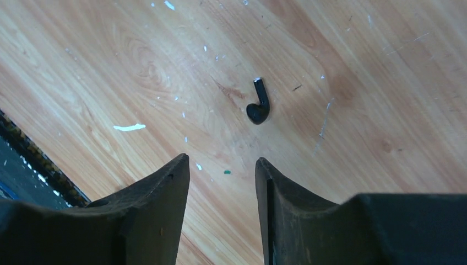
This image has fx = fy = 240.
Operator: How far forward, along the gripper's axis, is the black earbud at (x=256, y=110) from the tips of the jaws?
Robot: 0.032 meters
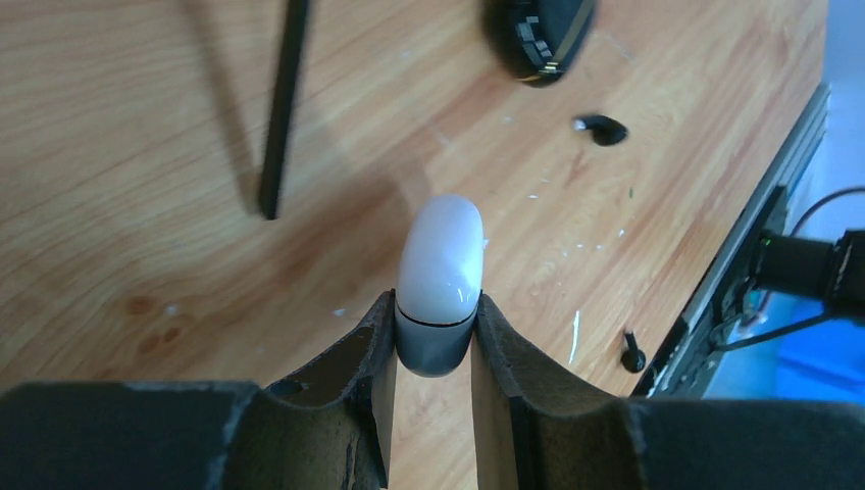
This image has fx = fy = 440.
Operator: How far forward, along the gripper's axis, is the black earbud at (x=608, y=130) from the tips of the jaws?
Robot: 0.108 meters
